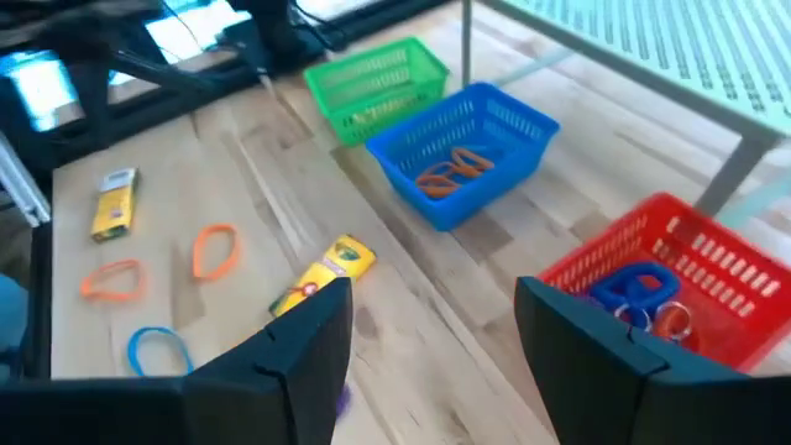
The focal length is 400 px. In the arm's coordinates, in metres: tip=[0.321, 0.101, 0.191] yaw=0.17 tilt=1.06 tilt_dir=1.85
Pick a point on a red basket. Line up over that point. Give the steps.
Red basket: at (734, 279)
Going straight down, the gripper lands at: (477, 444)
Offset right in the picture ≈ 0.195 m
Offset up in the picture ≈ 0.095 m
Picture right, in the arm's axes = (cos(yaw), sin(yaw)) = (cos(0.17), sin(0.17)) = (0.986, 0.169)
Picture up, in the arm's axes = (-sin(yaw), cos(yaw)) = (-0.169, 0.986)
Move = offset right * picture right + offset up * picture up = 0.195 * (0.986, 0.169) + 0.095 * (-0.169, 0.986) = (0.176, 0.127) m
Target = tip + move = (0.321, 0.101) + (0.176, 0.127) = (0.497, 0.228) m
Length of the move = sqrt(0.176^2 + 0.127^2) = 0.217 m
Already lined up (within 0.02 m)? 0.217 >= 0.02, so no
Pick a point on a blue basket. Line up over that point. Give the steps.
Blue basket: at (482, 121)
Going straight down, the gripper lands at: (477, 444)
Offset right in the picture ≈ 0.041 m
Offset up in the picture ≈ 0.319 m
Picture right, in the arm's axes = (cos(yaw), sin(yaw)) = (cos(0.17), sin(0.17)) = (0.986, 0.169)
Picture up, in the arm's axes = (-sin(yaw), cos(yaw)) = (-0.169, 0.986)
Move = offset right * picture right + offset up * picture up = 0.041 * (0.986, 0.169) + 0.319 * (-0.169, 0.986) = (-0.013, 0.321) m
Target = tip + move = (0.321, 0.101) + (-0.013, 0.321) = (0.308, 0.422) m
Length of the move = sqrt((-0.013)^2 + 0.321^2) = 0.321 m
Already lined up (within 0.02 m)? 0.321 >= 0.02, so no
